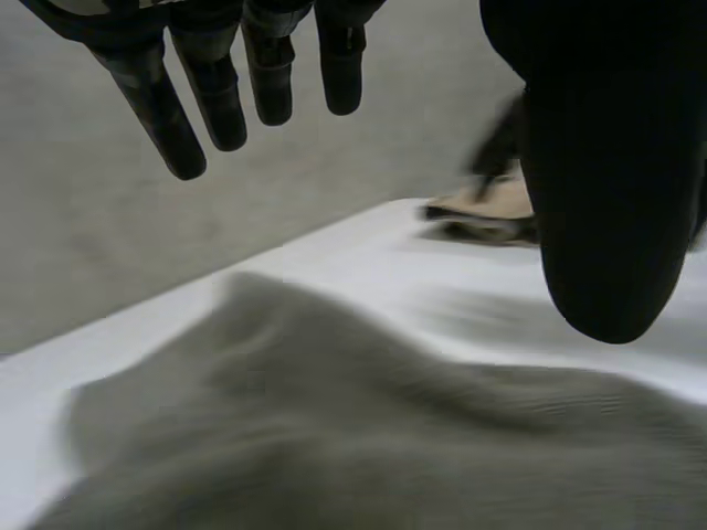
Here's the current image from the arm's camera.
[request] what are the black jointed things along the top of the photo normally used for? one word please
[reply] gripping
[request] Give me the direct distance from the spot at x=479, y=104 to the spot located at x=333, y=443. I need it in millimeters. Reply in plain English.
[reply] The vector from the spot at x=479, y=104 to the spot located at x=333, y=443 has a length of 1167 mm.
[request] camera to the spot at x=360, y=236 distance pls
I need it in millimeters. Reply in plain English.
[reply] From where the picture was taken, the spot at x=360, y=236 is about 733 mm away.
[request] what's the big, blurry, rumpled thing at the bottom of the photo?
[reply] it's a greyish piece of fabric.
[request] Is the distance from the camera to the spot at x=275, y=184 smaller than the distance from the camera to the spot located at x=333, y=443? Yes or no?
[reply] No.
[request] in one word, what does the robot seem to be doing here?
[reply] folding
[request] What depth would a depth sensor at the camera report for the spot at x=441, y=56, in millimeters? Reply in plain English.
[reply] The depth of the spot at x=441, y=56 is 1078 mm.
